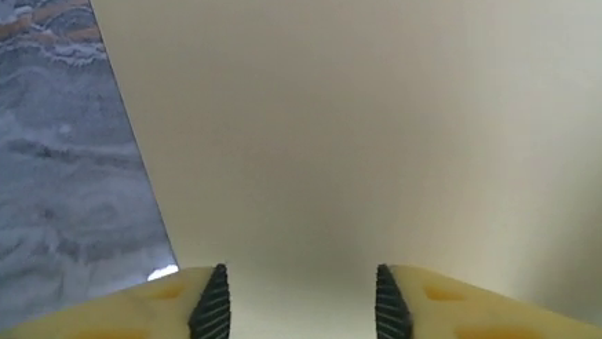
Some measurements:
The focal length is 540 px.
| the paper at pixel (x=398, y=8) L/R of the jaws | right |
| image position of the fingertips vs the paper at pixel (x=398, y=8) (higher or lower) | lower |
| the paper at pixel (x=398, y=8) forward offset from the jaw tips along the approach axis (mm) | 63 |
